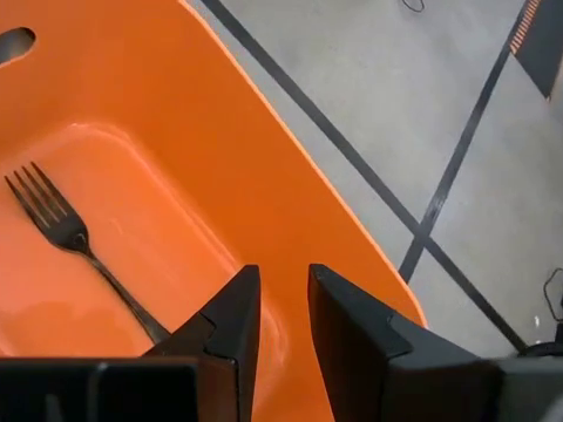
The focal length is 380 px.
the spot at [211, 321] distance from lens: 6.8 cm.
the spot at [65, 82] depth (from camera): 20.8 cm.
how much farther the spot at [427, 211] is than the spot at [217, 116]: 165.8 cm.
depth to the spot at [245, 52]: 150.6 cm.
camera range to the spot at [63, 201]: 24.0 cm.
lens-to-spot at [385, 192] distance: 174.4 cm.
